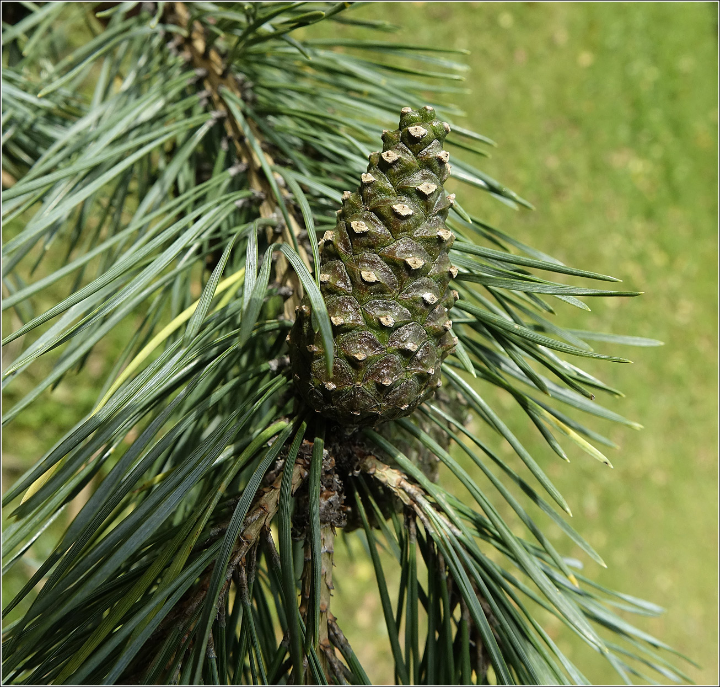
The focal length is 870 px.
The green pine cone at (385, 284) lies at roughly 12.8 centimetres from the camera.
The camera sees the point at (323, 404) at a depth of 13.1 centimetres.
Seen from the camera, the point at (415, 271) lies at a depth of 12.7 centimetres.
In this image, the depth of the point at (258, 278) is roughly 12.3 centimetres.
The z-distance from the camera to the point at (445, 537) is 13.7 centimetres.
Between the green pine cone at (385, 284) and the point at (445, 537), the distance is 4.2 centimetres.
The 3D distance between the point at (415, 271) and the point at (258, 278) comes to 2.3 centimetres.
